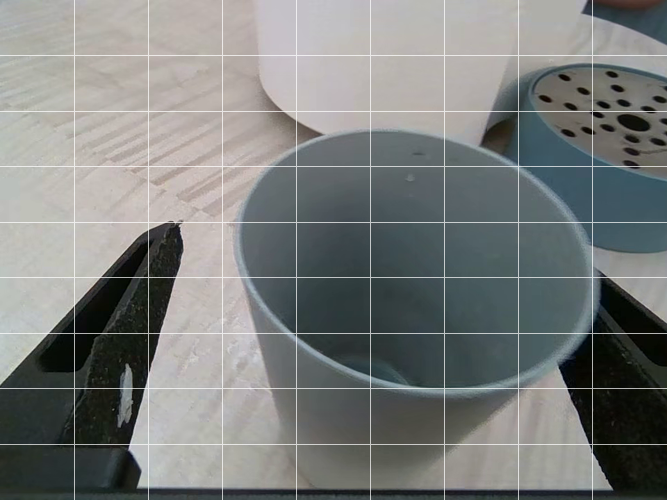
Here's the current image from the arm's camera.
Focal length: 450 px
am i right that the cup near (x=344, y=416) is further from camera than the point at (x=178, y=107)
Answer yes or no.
No.
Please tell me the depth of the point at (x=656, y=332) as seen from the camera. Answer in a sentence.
In camera coordinates, the point at (x=656, y=332) has a depth of 91 millimeters.
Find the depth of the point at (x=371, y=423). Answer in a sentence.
The point at (x=371, y=423) lies at roughly 95 millimeters from the camera.
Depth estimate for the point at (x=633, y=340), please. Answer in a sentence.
The distance between the lens and the point at (x=633, y=340) is 94 millimeters.
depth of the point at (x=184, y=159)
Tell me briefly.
The point at (x=184, y=159) is at a depth of 297 millimeters.
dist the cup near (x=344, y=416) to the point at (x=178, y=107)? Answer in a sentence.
The actual distance between the cup near (x=344, y=416) and the point at (x=178, y=107) is close to 308 millimeters.
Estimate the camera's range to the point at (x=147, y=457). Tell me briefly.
The point at (x=147, y=457) sits 162 millimeters from the camera.
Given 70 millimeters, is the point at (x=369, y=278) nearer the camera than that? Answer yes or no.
No.
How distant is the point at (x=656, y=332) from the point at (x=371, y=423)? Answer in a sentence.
A string stretched from the point at (x=371, y=423) to the point at (x=656, y=332) would measure 59 millimeters.
